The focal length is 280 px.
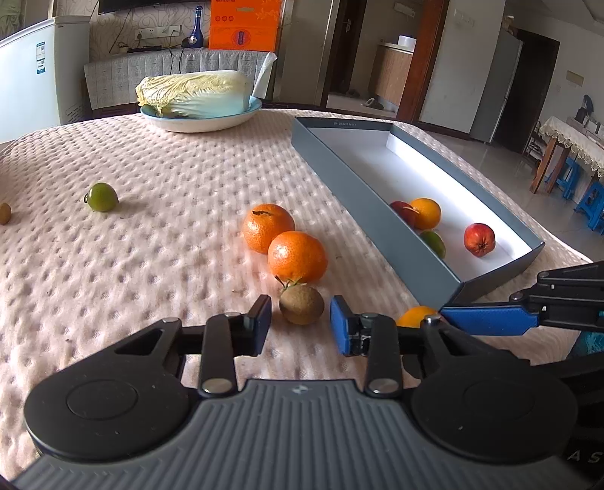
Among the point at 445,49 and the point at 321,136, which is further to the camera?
the point at 445,49

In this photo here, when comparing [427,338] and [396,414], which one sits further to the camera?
[427,338]

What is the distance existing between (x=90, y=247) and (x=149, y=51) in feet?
6.11

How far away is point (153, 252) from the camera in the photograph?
19.3 centimetres

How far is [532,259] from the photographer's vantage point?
0.22 meters

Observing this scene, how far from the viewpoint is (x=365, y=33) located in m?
2.73

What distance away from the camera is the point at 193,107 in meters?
0.38

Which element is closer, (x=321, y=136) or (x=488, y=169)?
(x=321, y=136)

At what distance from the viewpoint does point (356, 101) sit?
113.24 inches

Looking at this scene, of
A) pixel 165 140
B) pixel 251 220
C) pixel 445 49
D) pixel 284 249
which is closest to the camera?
pixel 284 249

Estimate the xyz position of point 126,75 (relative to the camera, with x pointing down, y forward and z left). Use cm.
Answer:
(-96.3, 124.4, 105.0)

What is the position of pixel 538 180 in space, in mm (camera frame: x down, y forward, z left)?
(-504, 1844, -2140)

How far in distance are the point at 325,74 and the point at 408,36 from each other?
170.3 centimetres

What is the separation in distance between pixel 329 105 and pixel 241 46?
1284 mm

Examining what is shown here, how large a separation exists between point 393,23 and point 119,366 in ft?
12.96

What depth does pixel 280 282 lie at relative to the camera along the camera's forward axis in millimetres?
178

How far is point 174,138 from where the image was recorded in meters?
0.35

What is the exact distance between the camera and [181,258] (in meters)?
0.19

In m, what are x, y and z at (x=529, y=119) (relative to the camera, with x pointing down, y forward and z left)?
(-1.671, 2.774, -3.258)

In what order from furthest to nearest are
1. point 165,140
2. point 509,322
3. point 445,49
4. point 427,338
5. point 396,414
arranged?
point 445,49 > point 165,140 > point 509,322 > point 427,338 > point 396,414

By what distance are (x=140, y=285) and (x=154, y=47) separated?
205.8cm

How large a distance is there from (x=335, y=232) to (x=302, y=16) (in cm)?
207.5

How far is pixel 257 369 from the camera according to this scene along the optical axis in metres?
0.14
